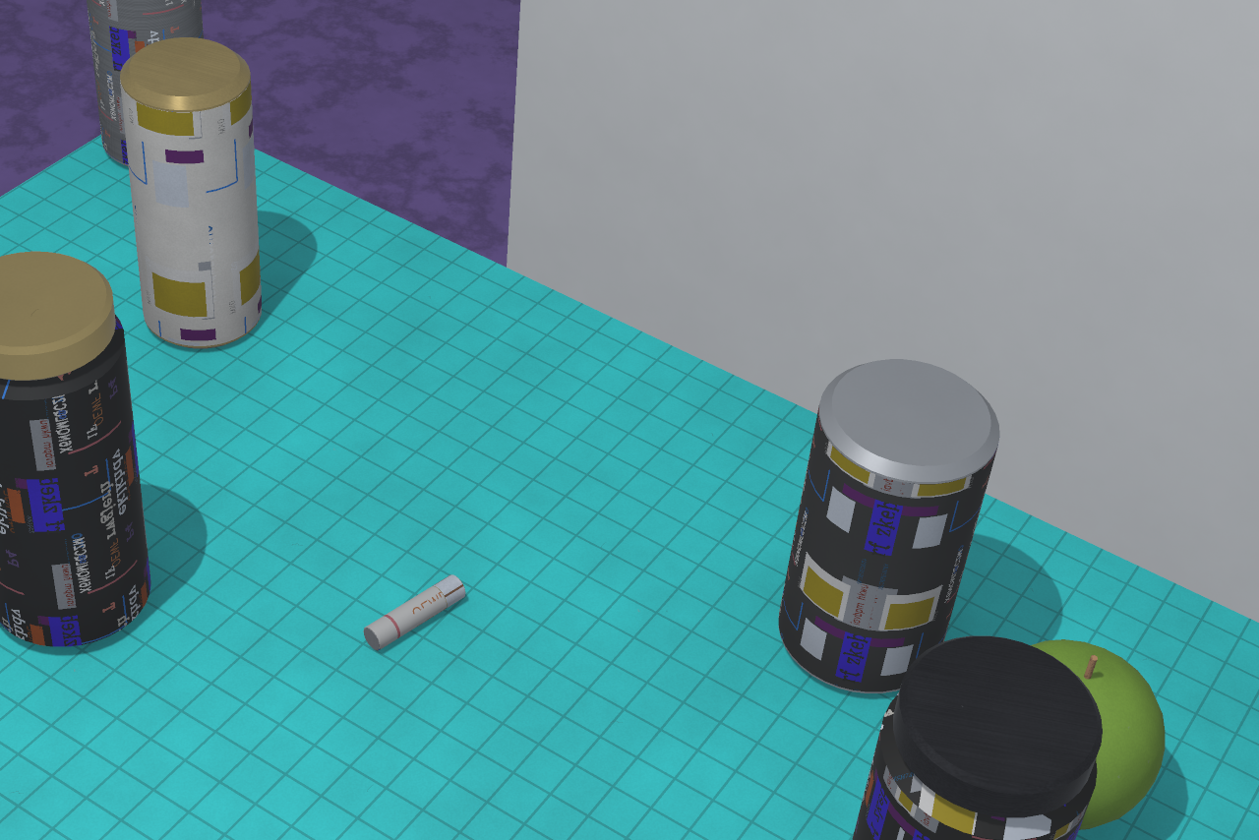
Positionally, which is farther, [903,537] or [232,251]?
[232,251]

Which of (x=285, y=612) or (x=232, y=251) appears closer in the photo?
(x=285, y=612)

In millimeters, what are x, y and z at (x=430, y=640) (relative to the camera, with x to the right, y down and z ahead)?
(-78, 87, 799)

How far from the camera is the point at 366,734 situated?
2.502 feet

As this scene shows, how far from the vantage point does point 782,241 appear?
1.36m

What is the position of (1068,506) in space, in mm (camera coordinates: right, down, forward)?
(289, 57, 1343)

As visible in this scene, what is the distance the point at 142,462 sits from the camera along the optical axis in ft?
2.82

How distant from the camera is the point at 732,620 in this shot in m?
0.82

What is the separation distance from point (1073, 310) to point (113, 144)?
58.8 cm

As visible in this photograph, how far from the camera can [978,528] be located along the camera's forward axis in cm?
87.2

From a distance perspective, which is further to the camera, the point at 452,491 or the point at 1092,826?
the point at 452,491

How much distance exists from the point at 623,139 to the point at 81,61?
55.45 inches

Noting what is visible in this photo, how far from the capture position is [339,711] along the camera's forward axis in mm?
770

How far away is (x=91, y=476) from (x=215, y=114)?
0.18 metres

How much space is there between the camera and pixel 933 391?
2.452 ft

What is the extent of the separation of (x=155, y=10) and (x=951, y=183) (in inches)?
20.47

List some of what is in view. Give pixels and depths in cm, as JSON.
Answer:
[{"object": "can", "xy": [193, 190], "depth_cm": 85.4}, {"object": "jar", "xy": [66, 457], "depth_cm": 71.2}]

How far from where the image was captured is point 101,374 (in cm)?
70.3
